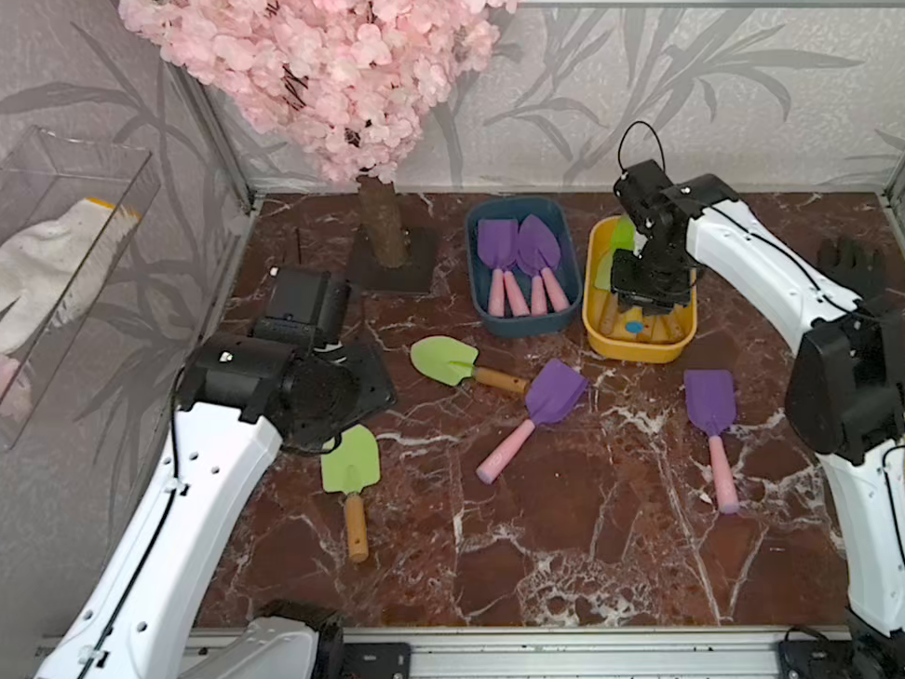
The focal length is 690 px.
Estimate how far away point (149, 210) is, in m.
0.793
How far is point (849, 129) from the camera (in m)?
1.183
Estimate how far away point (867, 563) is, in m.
0.637
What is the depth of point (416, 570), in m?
0.827
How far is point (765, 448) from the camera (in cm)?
93.0
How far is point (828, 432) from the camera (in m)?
0.586
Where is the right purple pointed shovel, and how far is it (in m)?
(533, 240), 1.135 m
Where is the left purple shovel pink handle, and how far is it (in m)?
(495, 240), 1.132 m
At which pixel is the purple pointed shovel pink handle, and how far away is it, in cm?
(538, 246), 113.5 cm
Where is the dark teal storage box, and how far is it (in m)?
(557, 213), 1.116 m
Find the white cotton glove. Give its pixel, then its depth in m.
(50, 267), 0.711 m
